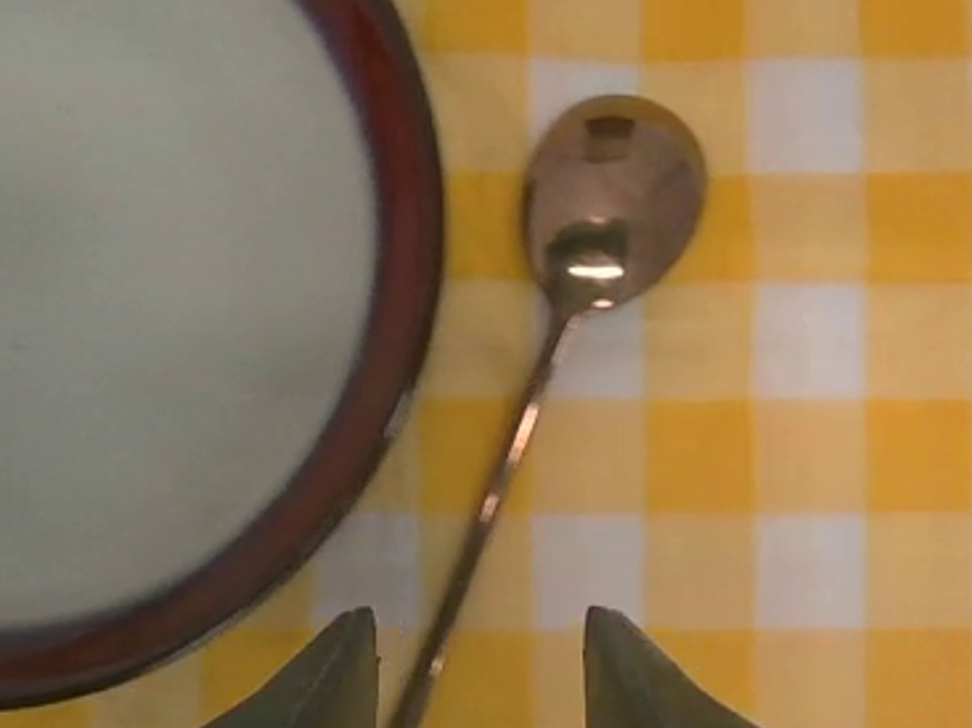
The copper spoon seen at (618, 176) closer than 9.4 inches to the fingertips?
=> Yes.
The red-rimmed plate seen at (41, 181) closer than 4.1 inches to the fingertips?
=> No.
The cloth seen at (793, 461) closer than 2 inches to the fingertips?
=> No.
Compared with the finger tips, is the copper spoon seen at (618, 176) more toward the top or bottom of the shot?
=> Top.
